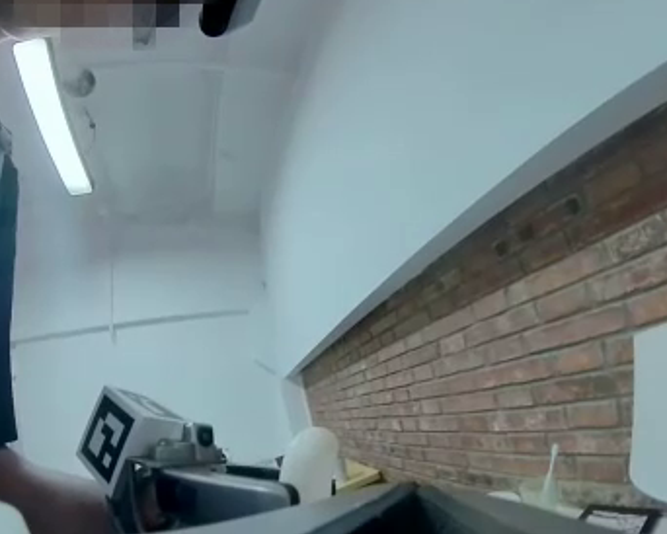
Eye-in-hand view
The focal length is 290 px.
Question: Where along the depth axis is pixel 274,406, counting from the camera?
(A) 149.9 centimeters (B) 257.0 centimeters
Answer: B

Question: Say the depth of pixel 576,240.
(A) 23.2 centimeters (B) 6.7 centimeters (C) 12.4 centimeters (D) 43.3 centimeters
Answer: D

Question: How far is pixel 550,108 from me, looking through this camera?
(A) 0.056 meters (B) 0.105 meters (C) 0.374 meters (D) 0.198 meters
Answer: C

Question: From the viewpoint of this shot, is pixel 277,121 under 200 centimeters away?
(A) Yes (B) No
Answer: B

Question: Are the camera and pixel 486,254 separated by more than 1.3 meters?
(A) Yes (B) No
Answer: B

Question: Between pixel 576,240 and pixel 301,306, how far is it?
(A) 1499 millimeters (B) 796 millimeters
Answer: A

